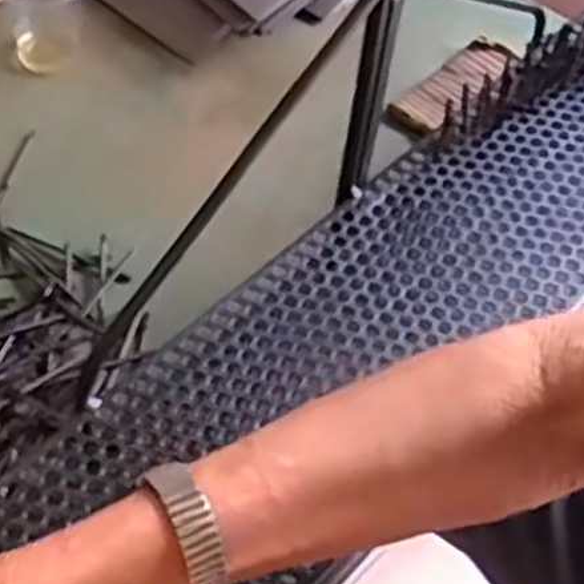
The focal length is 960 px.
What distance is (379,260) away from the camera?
557 mm

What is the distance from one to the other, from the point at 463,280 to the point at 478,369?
0.183m

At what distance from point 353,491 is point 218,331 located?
6.49 inches

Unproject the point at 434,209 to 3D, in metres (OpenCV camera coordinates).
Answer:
(0.084, -0.050, 0.578)

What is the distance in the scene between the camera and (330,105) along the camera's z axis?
73.6cm

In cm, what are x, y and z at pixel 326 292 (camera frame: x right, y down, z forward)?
(1.9, 0.0, 53.9)

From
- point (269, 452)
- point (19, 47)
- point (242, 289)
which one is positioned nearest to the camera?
point (269, 452)

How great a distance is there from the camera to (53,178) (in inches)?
26.59

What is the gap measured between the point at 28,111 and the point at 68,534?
1.520 ft

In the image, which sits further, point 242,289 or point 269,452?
point 242,289

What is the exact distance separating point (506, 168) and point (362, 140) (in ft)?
0.338

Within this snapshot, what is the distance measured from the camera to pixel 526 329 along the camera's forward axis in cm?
39.8

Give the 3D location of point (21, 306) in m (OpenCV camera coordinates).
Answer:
(-0.172, 0.009, 0.600)

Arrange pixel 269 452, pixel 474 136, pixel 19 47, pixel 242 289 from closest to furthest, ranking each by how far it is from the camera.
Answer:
pixel 269 452, pixel 242 289, pixel 474 136, pixel 19 47

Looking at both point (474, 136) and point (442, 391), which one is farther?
point (474, 136)

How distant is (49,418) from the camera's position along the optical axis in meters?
0.555

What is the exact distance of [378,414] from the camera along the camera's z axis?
369mm

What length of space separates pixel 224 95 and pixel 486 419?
1.485 feet

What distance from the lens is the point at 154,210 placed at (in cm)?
66.0

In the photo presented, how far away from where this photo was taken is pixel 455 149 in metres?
0.611

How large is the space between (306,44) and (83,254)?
28.2 cm

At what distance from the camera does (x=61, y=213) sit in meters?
0.652
